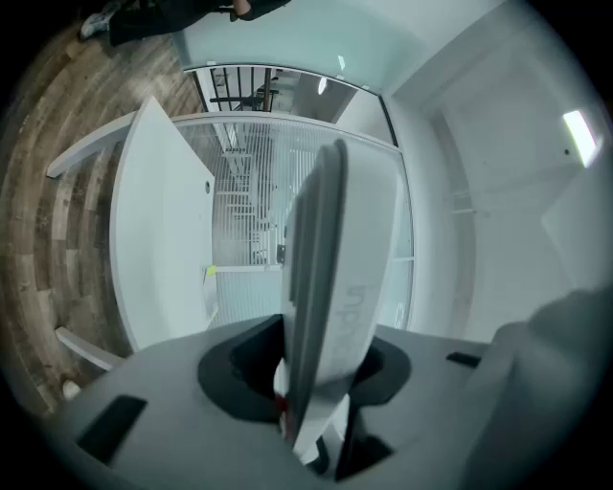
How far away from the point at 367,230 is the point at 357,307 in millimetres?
28

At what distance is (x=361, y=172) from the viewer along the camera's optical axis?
4.2 cm

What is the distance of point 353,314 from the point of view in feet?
0.161

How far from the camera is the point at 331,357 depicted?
0.052 meters

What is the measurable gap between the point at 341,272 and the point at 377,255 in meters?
0.014

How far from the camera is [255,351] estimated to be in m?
0.070

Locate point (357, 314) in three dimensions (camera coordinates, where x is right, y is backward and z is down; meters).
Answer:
(0.019, -0.049, 0.026)

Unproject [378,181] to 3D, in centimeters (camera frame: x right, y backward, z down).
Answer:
(2.4, -4.3, -2.1)

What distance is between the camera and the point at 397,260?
3.160 feet

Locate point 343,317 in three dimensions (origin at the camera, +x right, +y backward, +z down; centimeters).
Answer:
(1.4, -4.9, 2.7)

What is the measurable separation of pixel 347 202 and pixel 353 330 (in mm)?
48

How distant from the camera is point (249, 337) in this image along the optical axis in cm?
6.7

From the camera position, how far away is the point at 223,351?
0.169ft

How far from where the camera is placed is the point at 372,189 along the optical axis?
0.043m

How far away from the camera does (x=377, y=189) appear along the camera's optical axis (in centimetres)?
4.3
